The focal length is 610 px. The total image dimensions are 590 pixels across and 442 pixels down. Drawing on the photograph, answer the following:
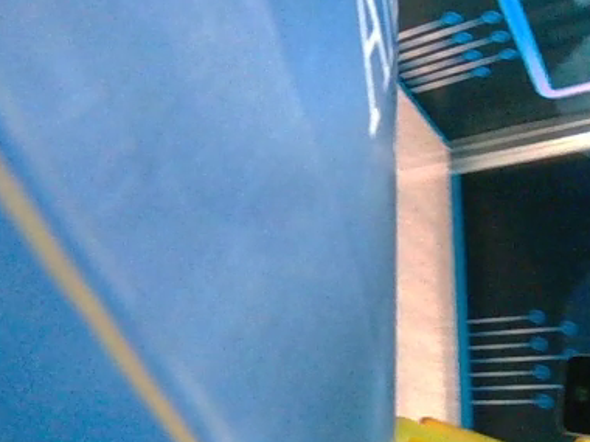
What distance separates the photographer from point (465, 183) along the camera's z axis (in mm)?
910

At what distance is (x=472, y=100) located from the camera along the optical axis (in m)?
0.80

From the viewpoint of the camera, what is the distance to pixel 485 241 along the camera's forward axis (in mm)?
863

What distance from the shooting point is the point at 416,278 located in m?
0.68

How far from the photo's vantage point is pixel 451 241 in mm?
811

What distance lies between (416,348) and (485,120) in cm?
36.9

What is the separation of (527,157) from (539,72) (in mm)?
160

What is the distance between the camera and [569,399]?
0.31 metres

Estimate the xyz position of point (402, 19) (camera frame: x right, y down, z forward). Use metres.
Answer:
(0.120, -0.224, 0.664)

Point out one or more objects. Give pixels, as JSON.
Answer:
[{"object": "book", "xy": [112, 211]}]

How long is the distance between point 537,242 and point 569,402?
0.55 m

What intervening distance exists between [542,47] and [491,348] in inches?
15.73

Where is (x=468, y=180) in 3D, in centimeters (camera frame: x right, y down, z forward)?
(26.5, -6.2, 90.7)

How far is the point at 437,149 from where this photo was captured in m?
0.82

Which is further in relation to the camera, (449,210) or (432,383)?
(449,210)

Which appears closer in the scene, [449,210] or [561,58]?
[561,58]

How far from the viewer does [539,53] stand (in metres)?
0.70
